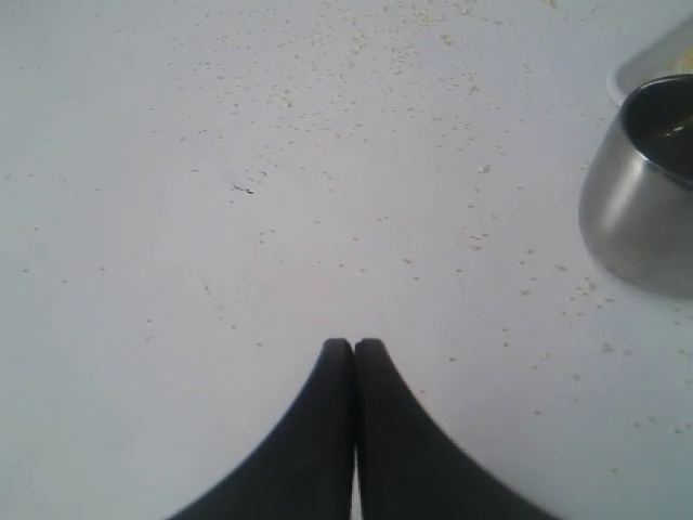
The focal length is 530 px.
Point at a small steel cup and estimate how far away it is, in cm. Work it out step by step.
Pixel: (636, 200)
Opposite edges: (636, 90), (636, 284)
Apparent size = 284 − 90 = 194 px
Actual size ≈ 8.5 cm
Distance from the camera = focal length × actual size / apparent size = 530 × 8.5 / 194 = 23.2 cm
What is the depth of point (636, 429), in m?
0.217
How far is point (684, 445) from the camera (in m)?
0.210
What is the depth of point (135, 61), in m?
0.433
